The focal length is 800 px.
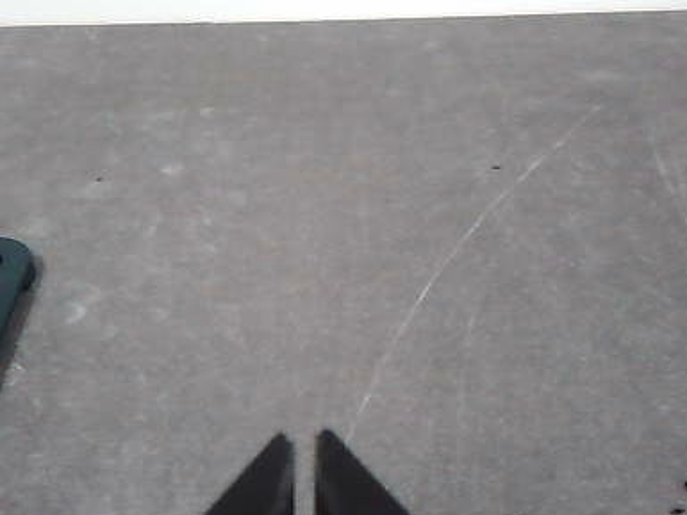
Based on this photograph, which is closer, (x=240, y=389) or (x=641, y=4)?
(x=240, y=389)

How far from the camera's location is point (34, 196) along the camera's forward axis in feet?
1.389

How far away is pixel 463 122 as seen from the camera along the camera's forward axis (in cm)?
51.7

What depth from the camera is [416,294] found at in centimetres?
35.7

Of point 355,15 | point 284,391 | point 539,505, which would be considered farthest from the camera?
point 355,15

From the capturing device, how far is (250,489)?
0.100 m

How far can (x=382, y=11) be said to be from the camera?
692 mm

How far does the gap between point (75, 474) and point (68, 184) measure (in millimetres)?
215

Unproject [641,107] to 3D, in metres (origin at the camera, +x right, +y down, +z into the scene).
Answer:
(0.195, -0.098, 0.542)

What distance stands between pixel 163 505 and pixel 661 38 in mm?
574

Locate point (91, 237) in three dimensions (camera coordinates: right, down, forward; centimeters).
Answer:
(-12.4, -1.0, 39.0)

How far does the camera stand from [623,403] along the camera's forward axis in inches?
11.91

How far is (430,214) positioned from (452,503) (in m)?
0.186

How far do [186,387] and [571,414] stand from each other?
5.60 inches

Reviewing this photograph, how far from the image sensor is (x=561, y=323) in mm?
342

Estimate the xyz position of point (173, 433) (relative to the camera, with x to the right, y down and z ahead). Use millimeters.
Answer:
(-60, 63, 282)

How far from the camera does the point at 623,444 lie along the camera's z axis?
0.285 metres

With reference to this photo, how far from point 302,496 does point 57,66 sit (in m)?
0.441

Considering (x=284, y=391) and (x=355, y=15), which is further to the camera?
(x=355, y=15)

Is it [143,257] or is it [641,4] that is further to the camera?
[641,4]

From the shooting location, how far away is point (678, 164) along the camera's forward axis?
47.0 cm

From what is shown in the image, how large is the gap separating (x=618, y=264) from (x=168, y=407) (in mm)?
217

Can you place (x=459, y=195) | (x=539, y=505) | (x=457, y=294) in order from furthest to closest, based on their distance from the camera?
(x=459, y=195) > (x=457, y=294) > (x=539, y=505)
